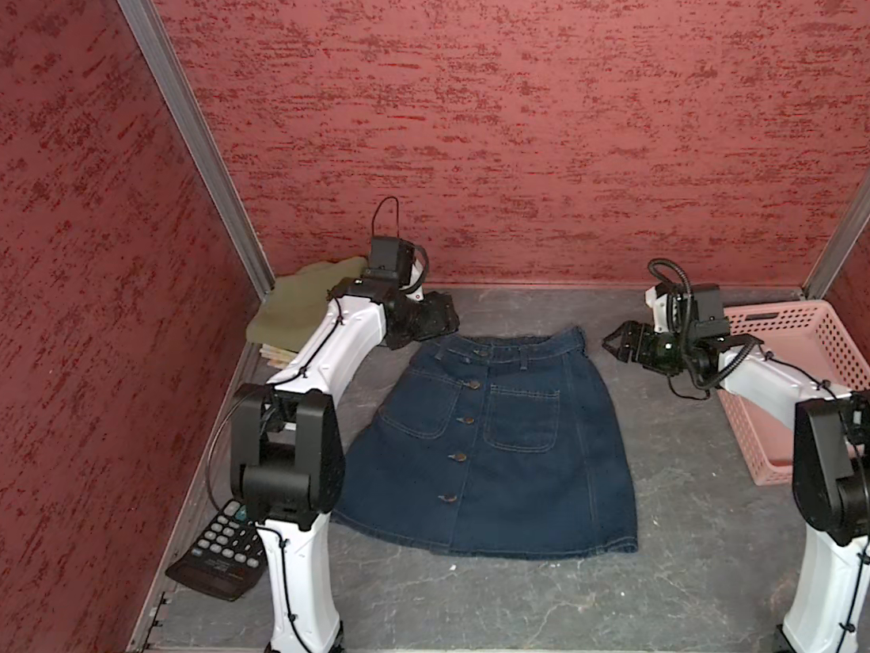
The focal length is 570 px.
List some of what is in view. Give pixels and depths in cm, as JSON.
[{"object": "olive green skirt", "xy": [292, 304], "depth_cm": 115.1}, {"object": "dark blue skirt", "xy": [505, 444], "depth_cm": 98.6}, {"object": "floral pastel skirt", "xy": [268, 350], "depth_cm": 109.4}]
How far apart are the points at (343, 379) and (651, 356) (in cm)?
49.6
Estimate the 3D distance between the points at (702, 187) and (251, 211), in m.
0.877
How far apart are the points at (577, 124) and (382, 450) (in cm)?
64.3
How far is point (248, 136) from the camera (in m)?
1.002
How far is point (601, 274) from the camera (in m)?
1.265
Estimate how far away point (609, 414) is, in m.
1.032
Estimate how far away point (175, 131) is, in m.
0.955
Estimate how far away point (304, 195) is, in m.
1.095
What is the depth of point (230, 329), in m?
1.119
